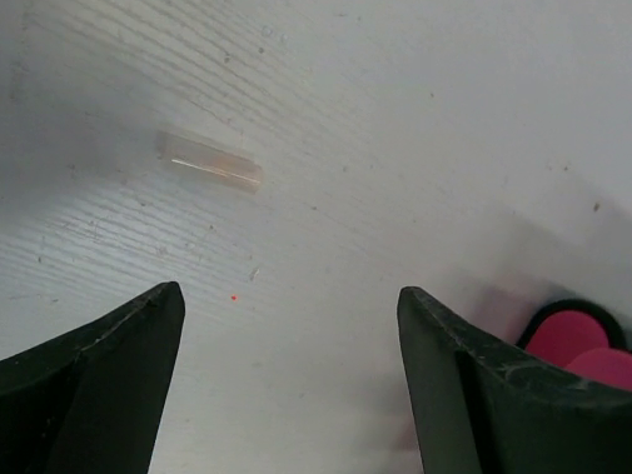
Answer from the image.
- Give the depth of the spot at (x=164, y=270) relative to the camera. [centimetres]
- Maybe 20.5 cm.
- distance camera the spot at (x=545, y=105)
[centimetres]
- It's roughly 27.6 cm from the lens.
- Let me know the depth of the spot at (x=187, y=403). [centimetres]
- The spot at (x=187, y=403) sits about 24.0 cm away.
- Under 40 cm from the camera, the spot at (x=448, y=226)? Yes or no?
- yes
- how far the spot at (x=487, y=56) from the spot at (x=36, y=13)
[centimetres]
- Best guess: 19.5 cm.
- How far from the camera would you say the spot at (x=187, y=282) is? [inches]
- Around 8.4 in.
